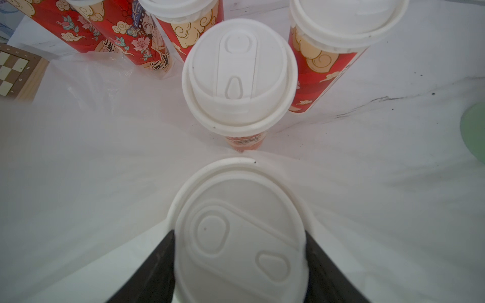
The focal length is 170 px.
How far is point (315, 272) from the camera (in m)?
0.072
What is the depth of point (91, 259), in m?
0.268
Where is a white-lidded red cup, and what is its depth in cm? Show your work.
Pixel: (240, 75)
Opposite edges: (205, 126), (274, 31)
Size in pixels = sqrt((274 - 205)^2 + (126 - 31)^2) = 117 px
Real size: about 8.1 cm
Distance from the camera = focal length * real size / size in pixels = 170 * 8.1 / 117 = 11.8 cm
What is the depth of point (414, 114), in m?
0.276
